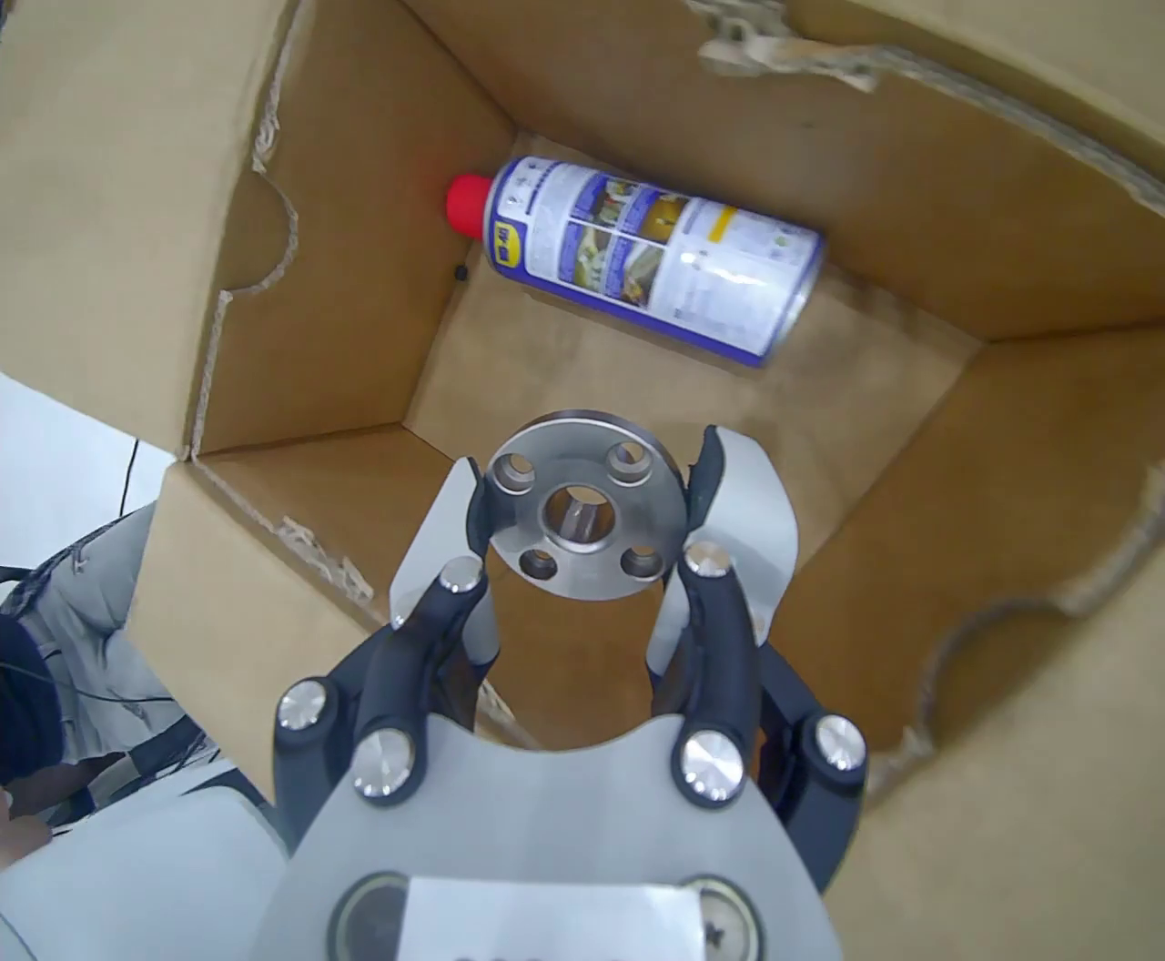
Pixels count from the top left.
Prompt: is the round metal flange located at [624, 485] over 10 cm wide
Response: no

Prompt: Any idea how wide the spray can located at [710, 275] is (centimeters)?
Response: 6.1 cm

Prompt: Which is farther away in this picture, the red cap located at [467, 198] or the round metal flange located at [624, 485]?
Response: the red cap

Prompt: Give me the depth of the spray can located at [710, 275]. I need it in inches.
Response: 7.4 in

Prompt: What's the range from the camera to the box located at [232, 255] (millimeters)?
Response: 171 mm

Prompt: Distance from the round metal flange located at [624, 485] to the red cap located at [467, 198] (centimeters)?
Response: 21.3 cm

